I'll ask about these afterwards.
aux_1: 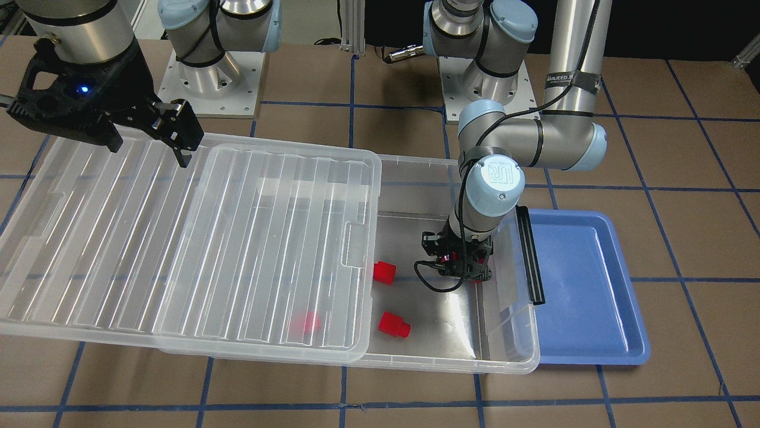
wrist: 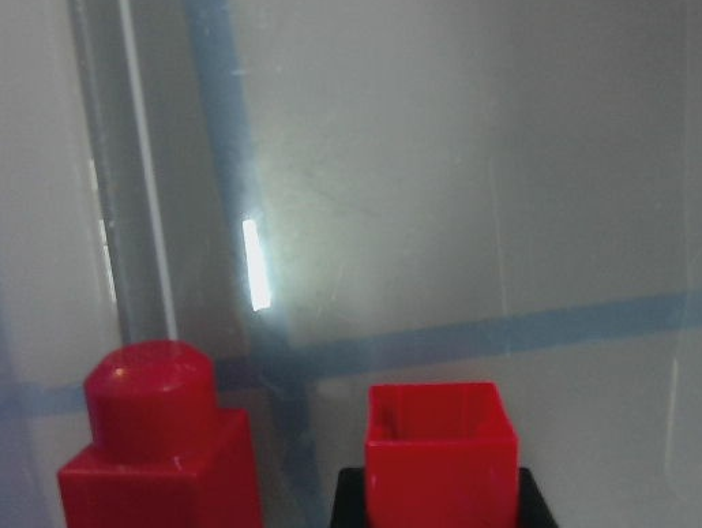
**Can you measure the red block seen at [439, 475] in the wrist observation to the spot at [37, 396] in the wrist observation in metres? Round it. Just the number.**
0.11

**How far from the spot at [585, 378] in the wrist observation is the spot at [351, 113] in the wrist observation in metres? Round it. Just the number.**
0.09

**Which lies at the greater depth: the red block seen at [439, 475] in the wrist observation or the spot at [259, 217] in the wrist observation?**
spot at [259, 217] in the wrist observation

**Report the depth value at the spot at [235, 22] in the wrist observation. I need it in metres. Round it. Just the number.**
0.15

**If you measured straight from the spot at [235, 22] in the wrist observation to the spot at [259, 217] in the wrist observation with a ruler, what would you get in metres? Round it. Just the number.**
0.05

